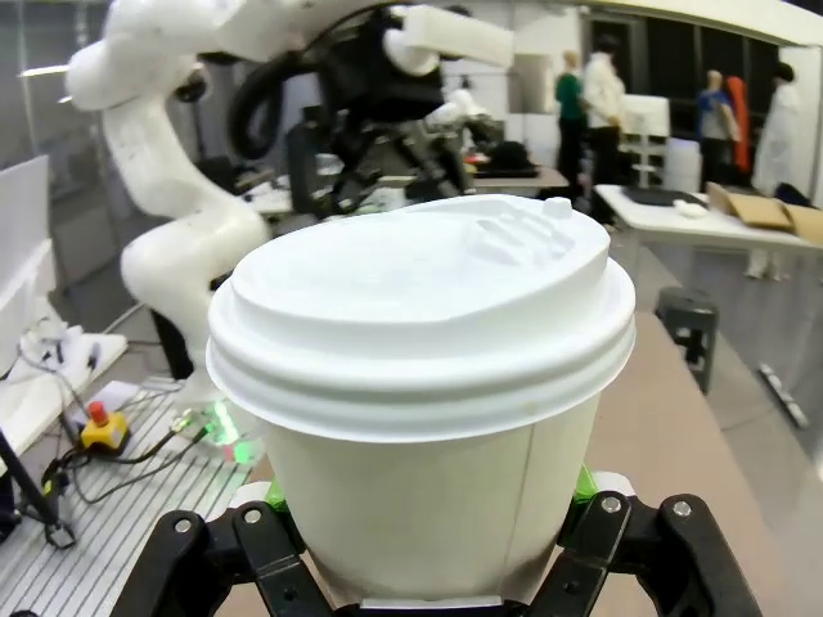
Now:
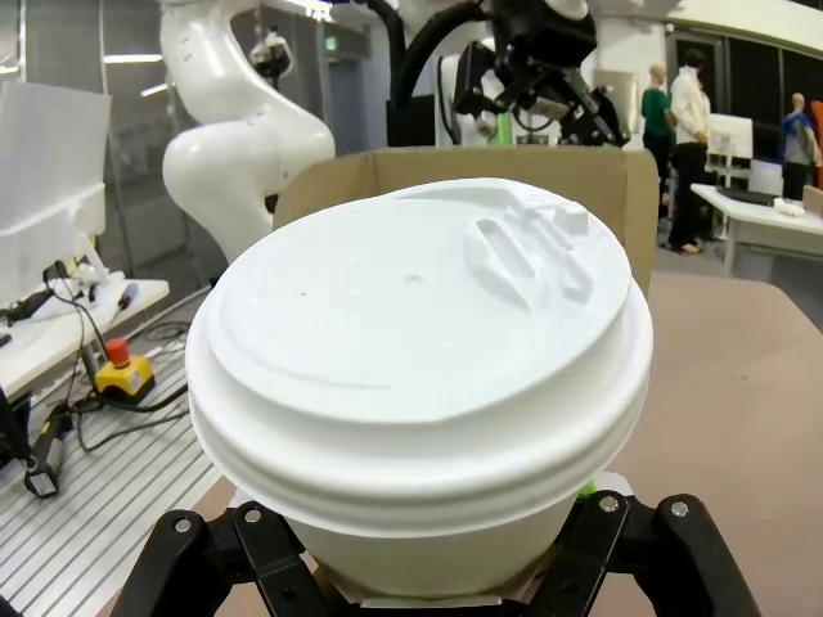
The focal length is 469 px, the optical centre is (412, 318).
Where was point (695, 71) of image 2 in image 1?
[608, 56]
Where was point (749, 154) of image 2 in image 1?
[665, 132]
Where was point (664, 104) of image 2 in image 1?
[577, 90]
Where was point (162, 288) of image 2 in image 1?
[121, 344]
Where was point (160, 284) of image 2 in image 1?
[118, 340]
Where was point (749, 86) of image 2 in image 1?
[665, 62]
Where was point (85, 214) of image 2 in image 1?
[41, 279]
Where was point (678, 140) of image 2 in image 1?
[591, 124]
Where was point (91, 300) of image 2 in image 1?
[61, 361]
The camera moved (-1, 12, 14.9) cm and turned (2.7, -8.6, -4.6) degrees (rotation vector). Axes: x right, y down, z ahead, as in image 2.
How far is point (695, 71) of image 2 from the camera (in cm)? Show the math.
Same point in image 1: (608, 56)
Lens distortion: too large to triangulate
Depth by eye ≈ 300.7 cm
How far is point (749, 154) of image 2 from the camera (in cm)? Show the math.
Same point in image 1: (665, 132)
Lens distortion: too large to triangulate
Depth by eye ≈ 351.7 cm
